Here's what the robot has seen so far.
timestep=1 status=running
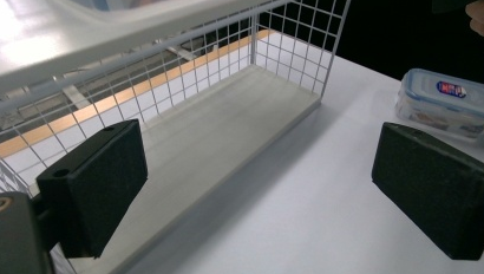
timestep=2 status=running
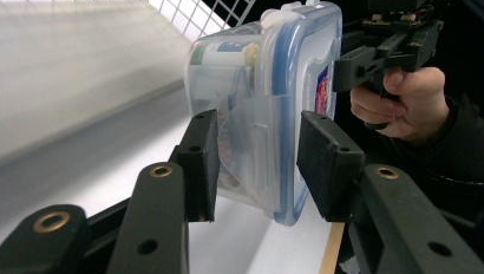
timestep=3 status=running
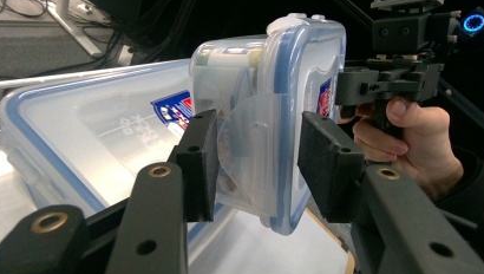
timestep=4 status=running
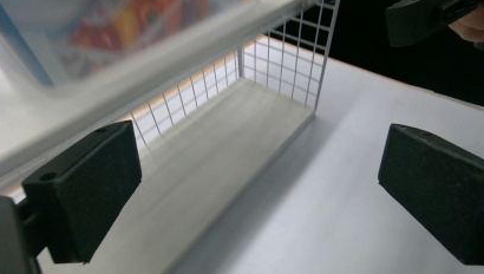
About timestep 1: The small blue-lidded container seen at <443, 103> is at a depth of 36.0 cm.
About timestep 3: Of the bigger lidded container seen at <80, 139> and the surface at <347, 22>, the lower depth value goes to the bigger lidded container seen at <80, 139>.
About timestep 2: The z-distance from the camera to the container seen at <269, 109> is 10.7 cm.
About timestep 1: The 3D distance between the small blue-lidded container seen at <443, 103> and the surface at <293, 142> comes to 22.0 cm.
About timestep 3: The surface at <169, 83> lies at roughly 20.5 cm from the camera.
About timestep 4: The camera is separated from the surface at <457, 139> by 36.9 cm.
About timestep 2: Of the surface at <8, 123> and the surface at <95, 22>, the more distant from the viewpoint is the surface at <95, 22>.
